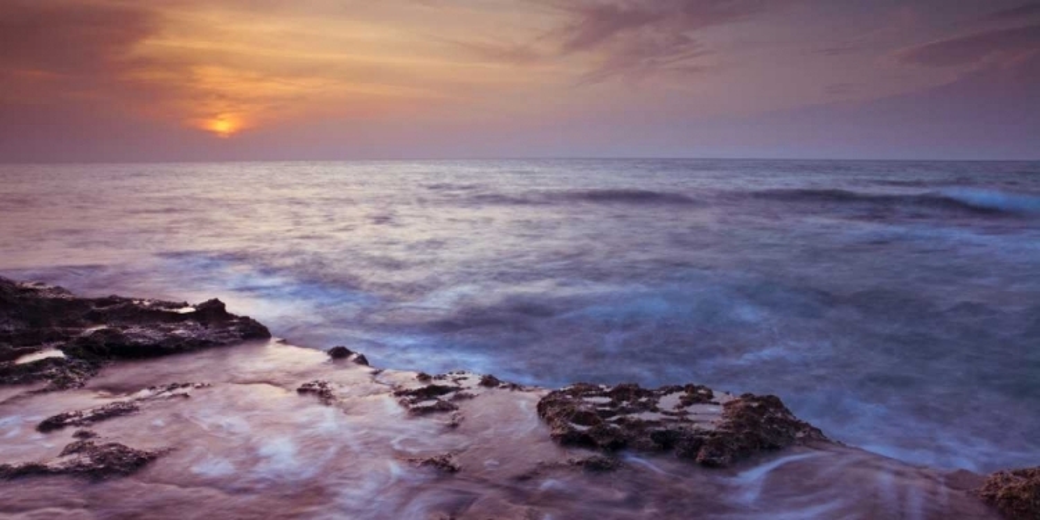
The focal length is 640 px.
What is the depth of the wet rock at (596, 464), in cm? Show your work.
Endpoints: (567, 462), (620, 462)
Actual span ~ 25.3 cm
Span in the image = 620 - 567 = 53 px
Depth = focal length * actual span / span in the image = 640 * 25.3 / 53 = 305.5 cm
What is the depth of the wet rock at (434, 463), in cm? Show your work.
Endpoints: (408, 459), (460, 470)
Actual span ~ 25.6 cm
Span in the image = sqrt((460 - 408)**2 + (470 - 459)**2) = 53 px
Depth = focal length * actual span / span in the image = 640 * 25.6 / 53 = 309.1 cm
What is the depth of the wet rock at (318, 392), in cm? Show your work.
Endpoints: (298, 386), (336, 401)
Actual span ~ 26.0 cm
Span in the image = sqrt((336 - 298)**2 + (401 - 386)**2) = 41 px
Depth = focal length * actual span / span in the image = 640 * 26.0 / 41 = 405.9 cm
